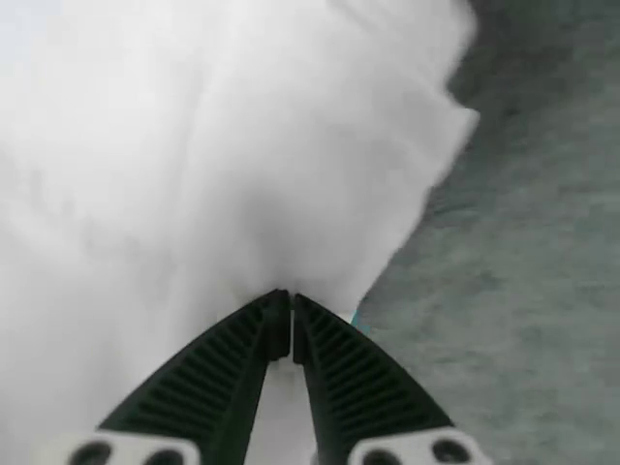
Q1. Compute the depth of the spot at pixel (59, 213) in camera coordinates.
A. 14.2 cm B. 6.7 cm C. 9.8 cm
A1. A. 14.2 cm

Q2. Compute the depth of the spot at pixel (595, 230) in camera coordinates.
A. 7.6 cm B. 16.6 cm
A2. B. 16.6 cm

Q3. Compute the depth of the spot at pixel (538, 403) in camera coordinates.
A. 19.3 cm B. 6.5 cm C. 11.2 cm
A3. A. 19.3 cm

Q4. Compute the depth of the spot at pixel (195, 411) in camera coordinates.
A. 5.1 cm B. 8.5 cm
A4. B. 8.5 cm

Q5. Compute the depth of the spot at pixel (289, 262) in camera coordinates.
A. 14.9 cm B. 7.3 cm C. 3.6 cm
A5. A. 14.9 cm

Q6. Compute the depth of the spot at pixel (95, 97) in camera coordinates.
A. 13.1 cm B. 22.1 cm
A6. A. 13.1 cm

